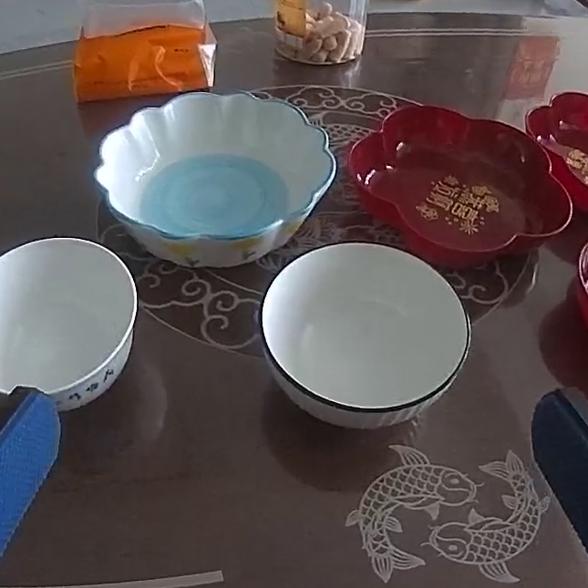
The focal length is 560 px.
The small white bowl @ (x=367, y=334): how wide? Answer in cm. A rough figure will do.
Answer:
Looks like 11 cm.
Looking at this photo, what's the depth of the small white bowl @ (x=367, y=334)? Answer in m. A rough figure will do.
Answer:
About 0.32 m.
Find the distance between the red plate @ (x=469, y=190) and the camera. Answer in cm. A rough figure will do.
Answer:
Looks like 46 cm.
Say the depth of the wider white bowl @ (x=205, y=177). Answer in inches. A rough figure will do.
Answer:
Roughly 18 in from the viewpoint.
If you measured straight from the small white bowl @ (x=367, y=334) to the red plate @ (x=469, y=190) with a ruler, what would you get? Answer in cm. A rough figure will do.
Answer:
That's roughly 20 cm.
